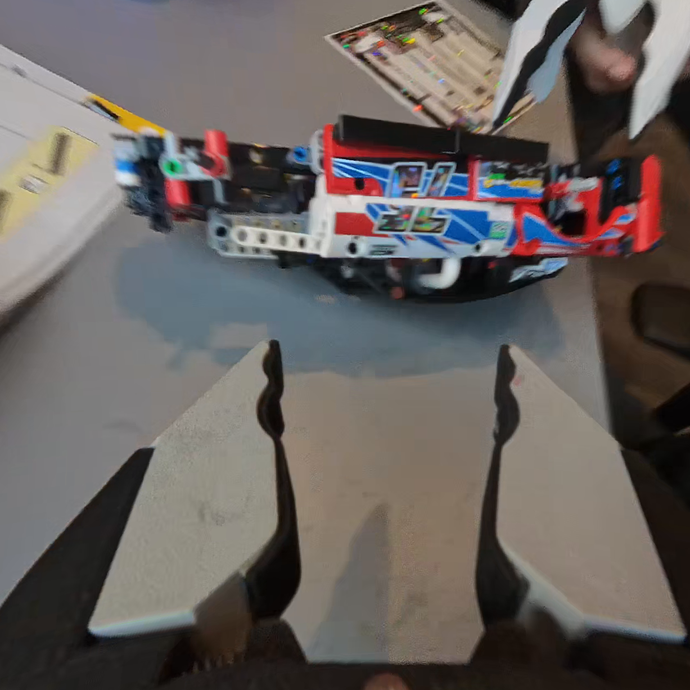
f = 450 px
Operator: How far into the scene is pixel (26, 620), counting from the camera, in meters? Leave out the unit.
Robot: 0.063
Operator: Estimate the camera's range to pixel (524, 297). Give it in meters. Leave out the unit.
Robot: 0.328
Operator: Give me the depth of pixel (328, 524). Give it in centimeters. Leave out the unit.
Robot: 21.1
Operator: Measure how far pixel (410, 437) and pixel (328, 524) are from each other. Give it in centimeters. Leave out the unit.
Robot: 6.6
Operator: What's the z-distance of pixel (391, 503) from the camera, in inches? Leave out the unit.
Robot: 8.8
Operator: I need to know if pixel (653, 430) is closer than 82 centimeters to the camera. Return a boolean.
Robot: True
